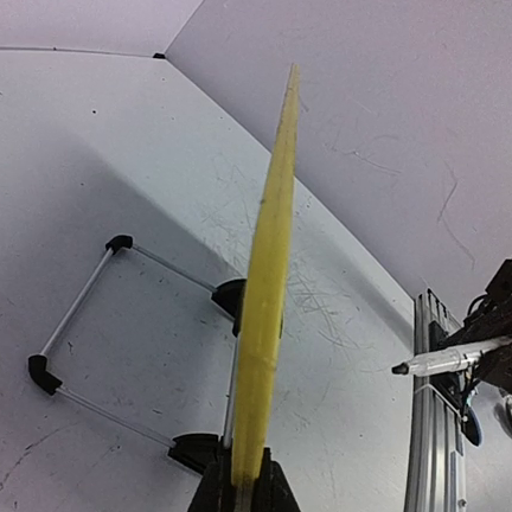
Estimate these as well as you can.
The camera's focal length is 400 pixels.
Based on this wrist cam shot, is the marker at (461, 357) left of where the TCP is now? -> no
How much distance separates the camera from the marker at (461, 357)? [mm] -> 142
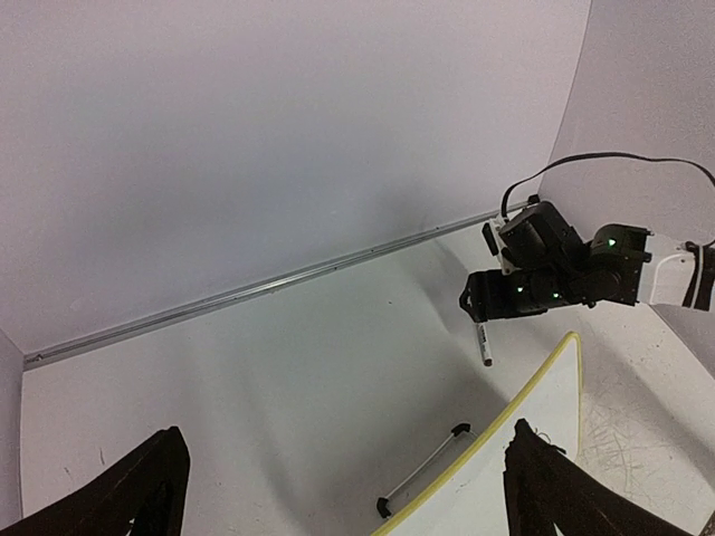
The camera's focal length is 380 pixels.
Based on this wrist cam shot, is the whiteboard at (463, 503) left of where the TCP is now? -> no
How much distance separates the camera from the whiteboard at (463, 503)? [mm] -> 249
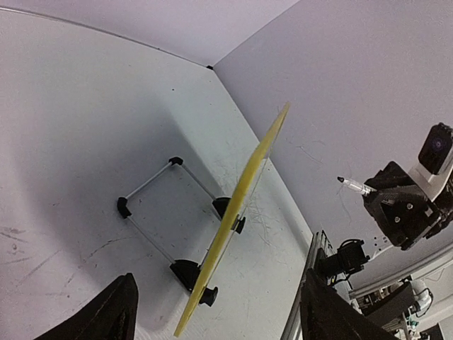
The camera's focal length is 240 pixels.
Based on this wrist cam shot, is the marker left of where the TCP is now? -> no
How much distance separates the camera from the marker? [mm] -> 197
